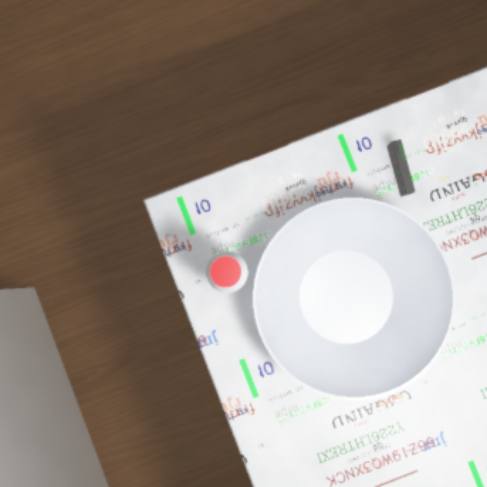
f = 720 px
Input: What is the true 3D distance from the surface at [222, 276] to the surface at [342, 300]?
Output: 185 mm
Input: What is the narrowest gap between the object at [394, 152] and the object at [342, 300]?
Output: 38 mm
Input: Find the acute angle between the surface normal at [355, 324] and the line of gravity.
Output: 0 degrees
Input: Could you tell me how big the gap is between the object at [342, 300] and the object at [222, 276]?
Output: 9 mm
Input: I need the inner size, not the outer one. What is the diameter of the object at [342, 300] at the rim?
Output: 206 mm
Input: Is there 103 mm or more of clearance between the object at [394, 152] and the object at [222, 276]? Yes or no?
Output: yes
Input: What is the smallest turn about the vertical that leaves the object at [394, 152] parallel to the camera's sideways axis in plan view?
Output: 75 degrees
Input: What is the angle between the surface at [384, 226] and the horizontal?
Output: 48 degrees
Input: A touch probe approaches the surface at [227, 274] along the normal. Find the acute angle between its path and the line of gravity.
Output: 0 degrees
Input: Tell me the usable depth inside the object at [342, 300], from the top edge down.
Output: 56 mm
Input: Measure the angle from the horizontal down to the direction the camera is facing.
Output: 88 degrees
